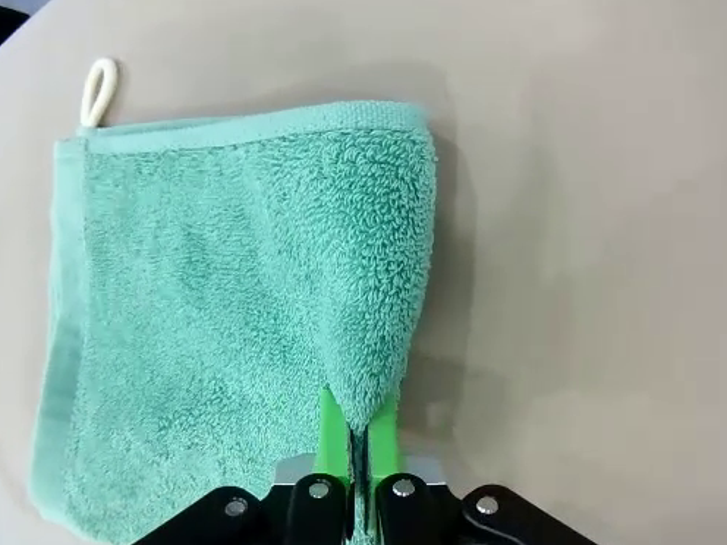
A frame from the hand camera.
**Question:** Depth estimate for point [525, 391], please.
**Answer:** It's roughly 0.153 meters from the lens.

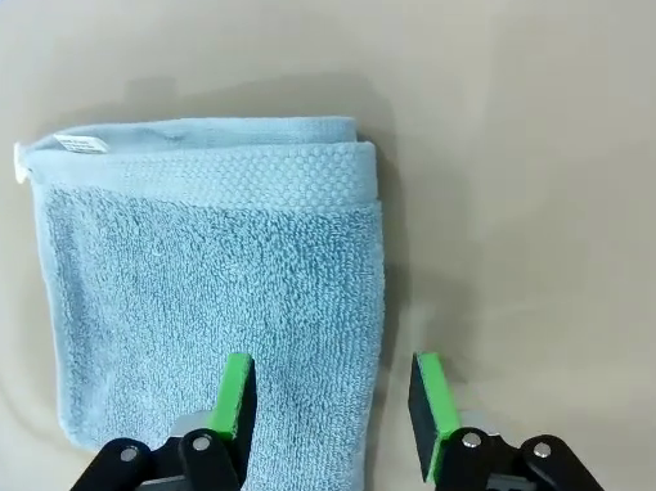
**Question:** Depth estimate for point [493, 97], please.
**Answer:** It's roughly 0.128 meters from the lens.

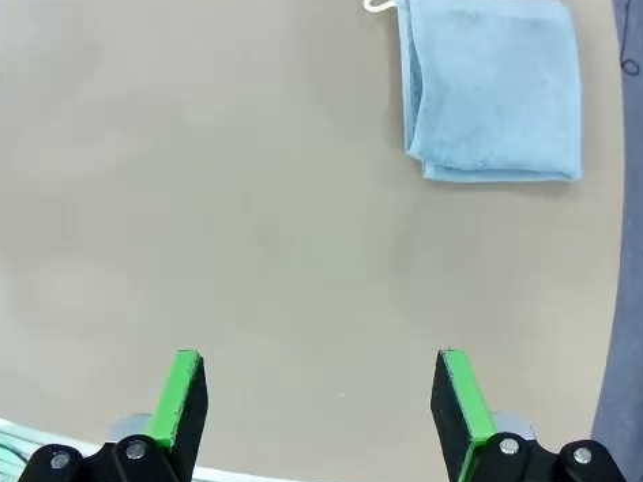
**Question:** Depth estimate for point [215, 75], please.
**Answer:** It's roughly 0.473 meters from the lens.

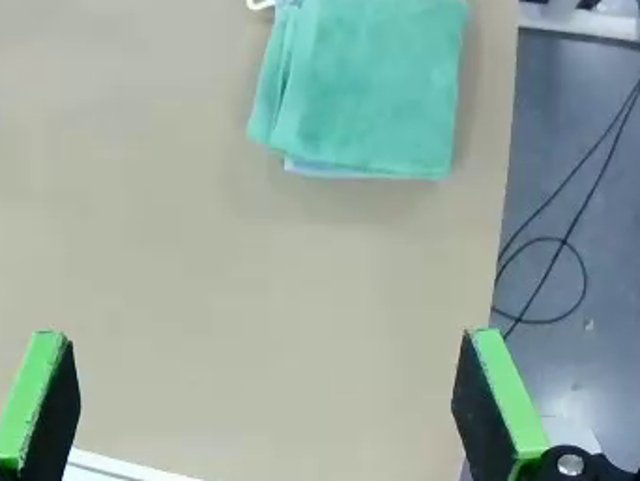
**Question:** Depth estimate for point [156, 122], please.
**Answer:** It's roughly 0.672 meters from the lens.

